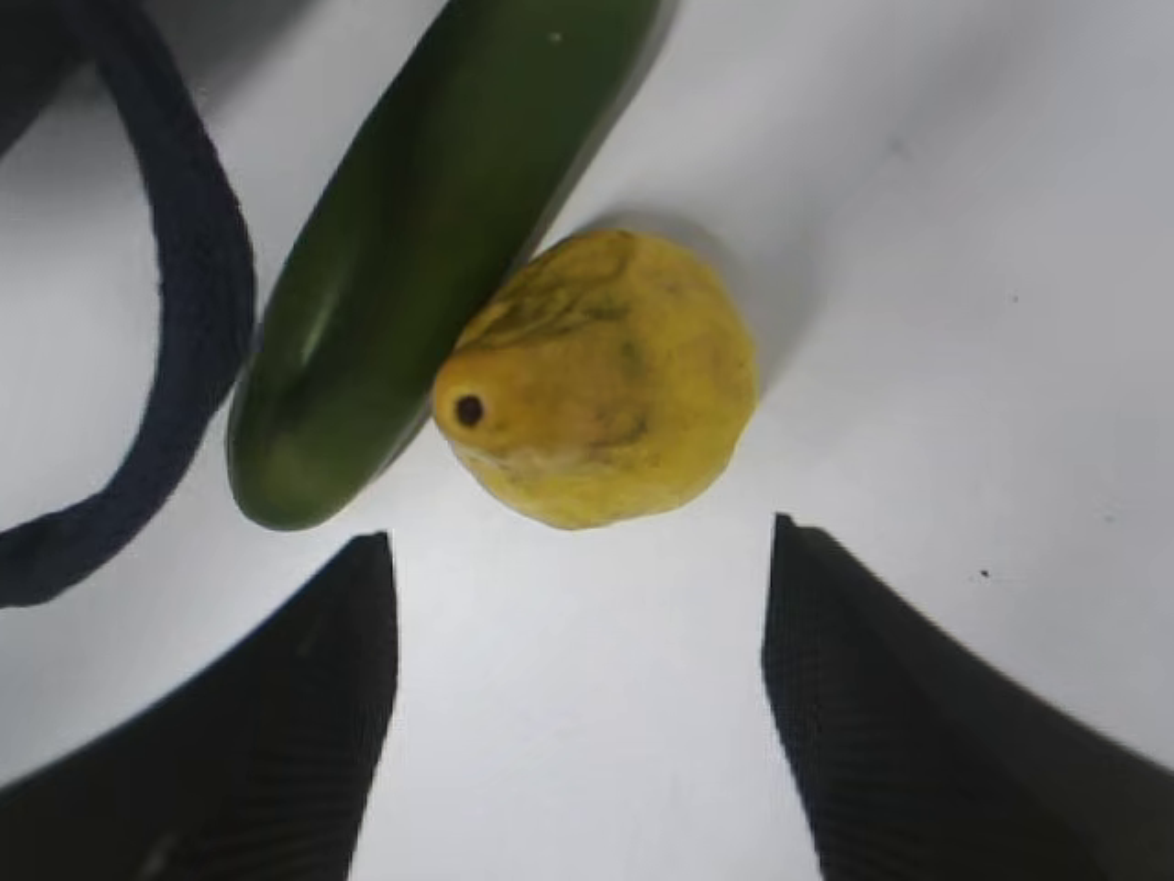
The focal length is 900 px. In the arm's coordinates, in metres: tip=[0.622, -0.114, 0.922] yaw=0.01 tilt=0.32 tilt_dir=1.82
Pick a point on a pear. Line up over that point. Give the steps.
Pear: at (608, 375)
Spot straight below the gripper: (600, 493)
Offset right in the picture ≈ 0.001 m
Offset up in the picture ≈ 0.025 m
Picture right, in the arm's axes = (cos(yaw), sin(yaw)) = (cos(0.01), sin(0.01)) = (1.000, 0.010)
Picture up, in the arm's axes = (-sin(yaw), cos(yaw)) = (-0.010, 1.000)
Move = offset right * picture right + offset up * picture up = 0.001 * (1.000, 0.010) + 0.025 * (-0.010, 1.000) = (0.001, 0.025) m
Target = tip + move = (0.622, -0.114) + (0.001, 0.025) = (0.623, -0.089) m
Length of the move = sqrt(0.001^2 + 0.025^2) = 0.025 m
Lined up before the move (within 0.02 m)? 0.025 >= 0.02, so no
